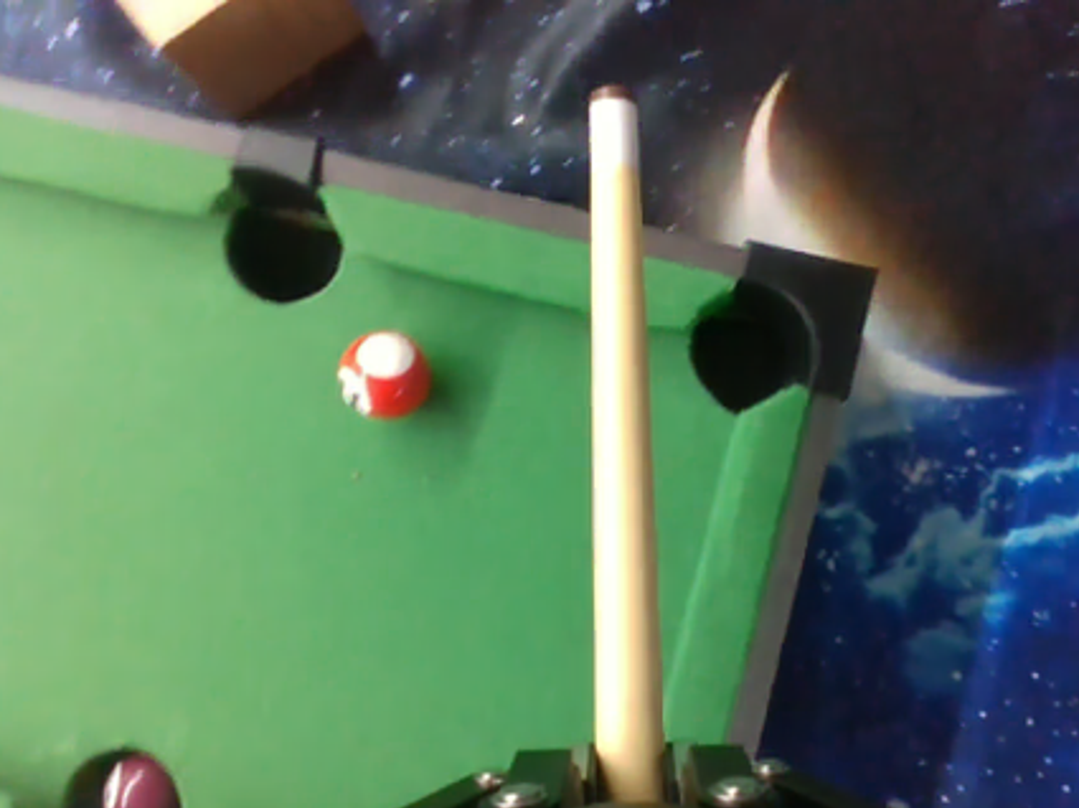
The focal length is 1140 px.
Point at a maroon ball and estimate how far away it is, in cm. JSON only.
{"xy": [138, 796], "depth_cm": 33.3}
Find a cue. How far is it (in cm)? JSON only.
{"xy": [628, 707], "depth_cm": 16.5}
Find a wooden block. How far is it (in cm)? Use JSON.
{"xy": [244, 47], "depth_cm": 37.1}
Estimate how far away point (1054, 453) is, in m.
0.39
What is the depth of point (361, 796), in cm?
32.8
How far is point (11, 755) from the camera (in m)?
0.33
